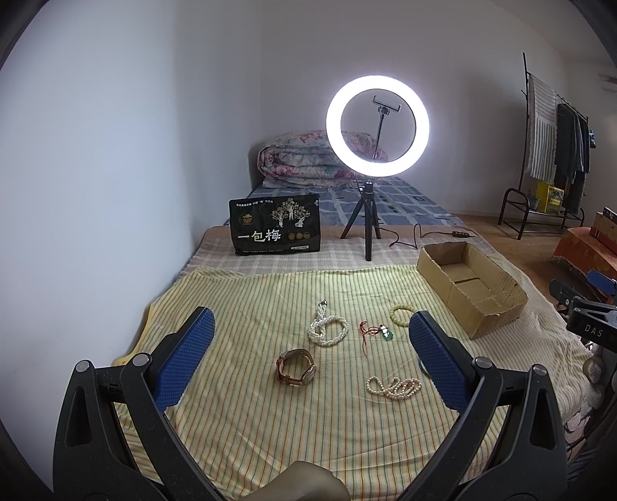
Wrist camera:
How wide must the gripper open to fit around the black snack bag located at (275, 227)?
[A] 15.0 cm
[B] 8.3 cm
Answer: A
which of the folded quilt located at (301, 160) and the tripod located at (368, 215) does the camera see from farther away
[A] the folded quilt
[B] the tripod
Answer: A
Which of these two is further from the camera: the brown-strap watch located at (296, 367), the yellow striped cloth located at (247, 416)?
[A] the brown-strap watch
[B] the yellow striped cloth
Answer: A
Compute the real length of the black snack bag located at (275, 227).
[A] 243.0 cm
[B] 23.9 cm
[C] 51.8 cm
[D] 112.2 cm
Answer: B
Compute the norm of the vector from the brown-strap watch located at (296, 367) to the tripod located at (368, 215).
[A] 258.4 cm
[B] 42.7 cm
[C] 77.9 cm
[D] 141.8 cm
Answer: B
